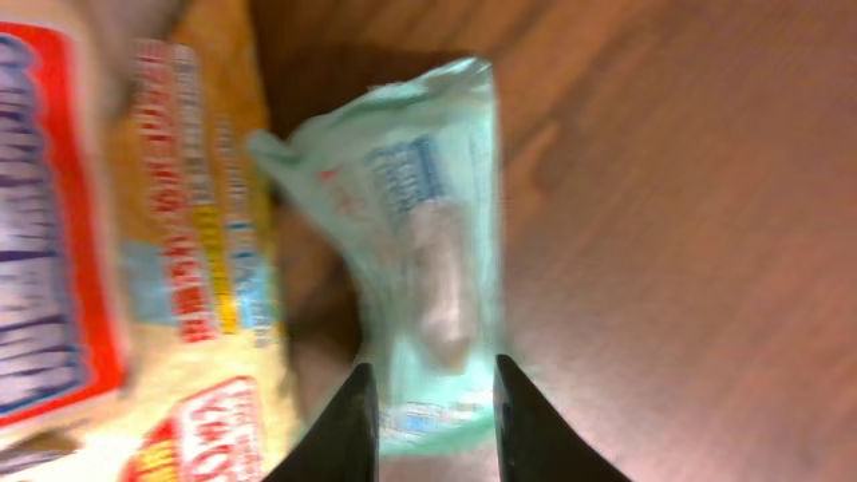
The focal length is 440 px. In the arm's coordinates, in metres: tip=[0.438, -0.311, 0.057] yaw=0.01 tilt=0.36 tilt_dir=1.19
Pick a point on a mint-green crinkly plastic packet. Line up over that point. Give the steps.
Mint-green crinkly plastic packet: pixel (384, 166)
Spot straight below the gripper: (399, 317)
Gap right in the picture ≈ -0.006 m
Gap up in the picture ≈ 0.051 m
Picture right, in the arm's axes = (cos(yaw), sin(yaw)) = (cos(0.01), sin(0.01)) = (1.000, 0.010)
Picture up, in the arm's axes = (-sin(yaw), cos(yaw)) = (-0.010, 1.000)
Move = gap right × picture right + gap up × picture up = -0.006 × (1.000, 0.010) + 0.051 × (-0.010, 1.000) = (-0.007, 0.051) m
Goal = tip + move = (0.438, -0.311) + (-0.007, 0.051) = (0.431, -0.260) m
Length of the move = √((-0.007)² + 0.051²) = 0.051 m
Lined up before moving (within 0.02 m)? 0.051 ≥ 0.02, so no
